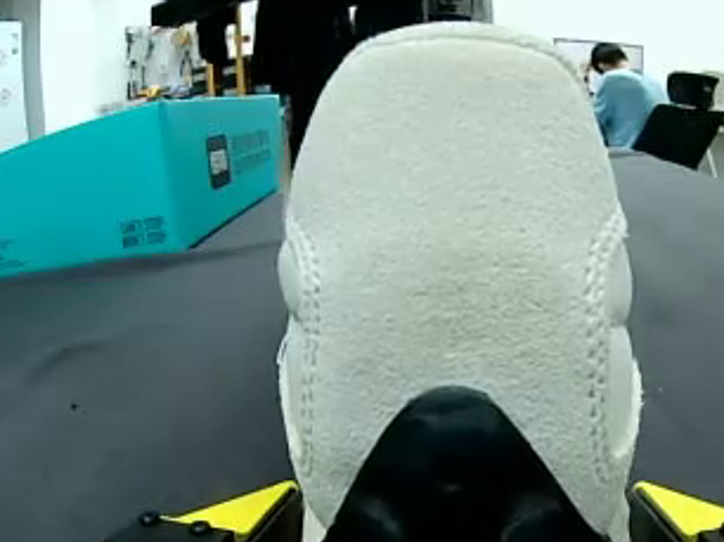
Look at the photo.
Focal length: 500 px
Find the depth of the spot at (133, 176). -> 42.5 cm
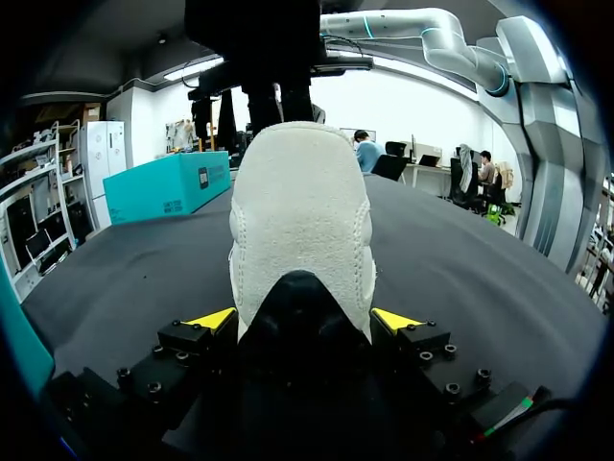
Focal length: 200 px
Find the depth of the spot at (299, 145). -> 8.4 cm
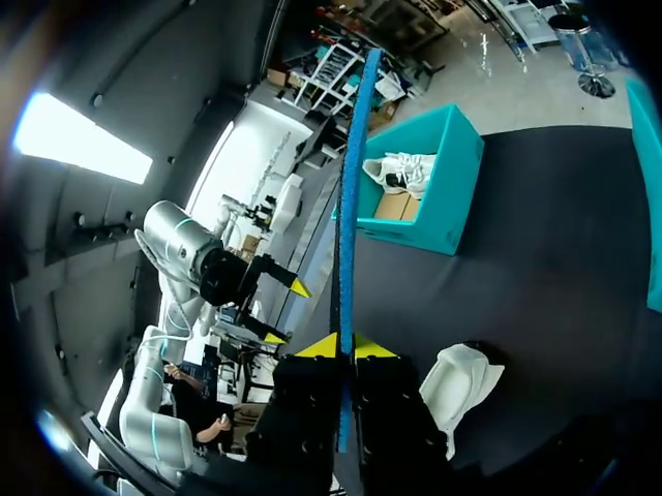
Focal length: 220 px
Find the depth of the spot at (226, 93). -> 322.3 cm
